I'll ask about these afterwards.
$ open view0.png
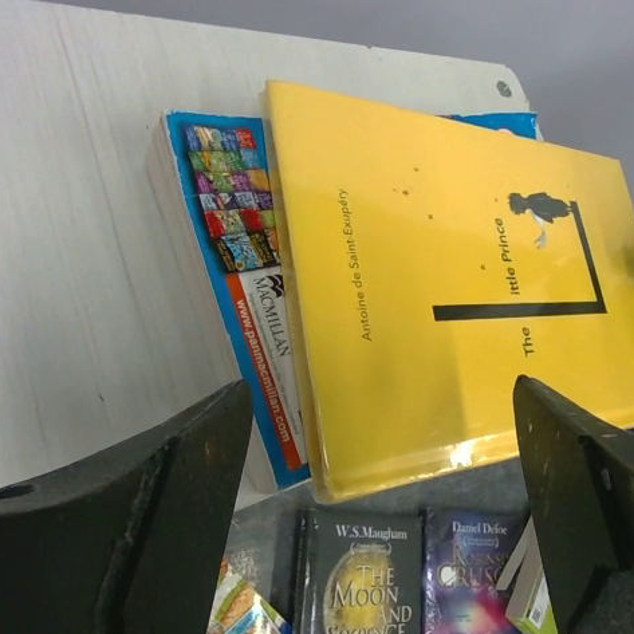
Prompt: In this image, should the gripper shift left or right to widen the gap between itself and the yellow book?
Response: Left

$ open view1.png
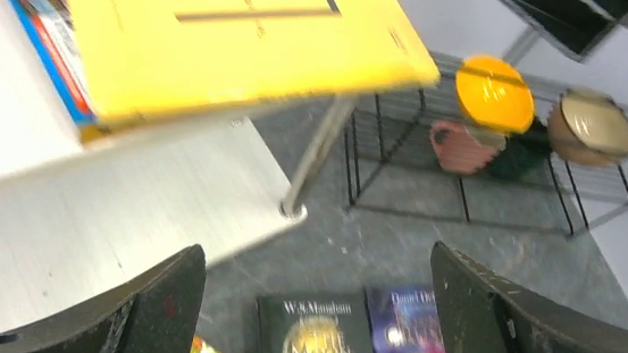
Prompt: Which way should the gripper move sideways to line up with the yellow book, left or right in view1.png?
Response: Left

